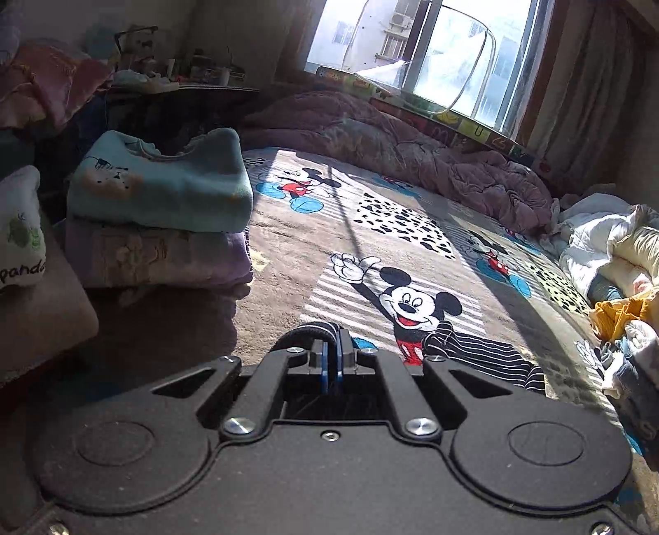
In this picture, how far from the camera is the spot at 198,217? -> Looks like 11.6 inches.
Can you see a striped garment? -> yes
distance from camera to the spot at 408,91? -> Looks like 60.3 inches.
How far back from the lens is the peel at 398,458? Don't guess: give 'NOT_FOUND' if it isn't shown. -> NOT_FOUND
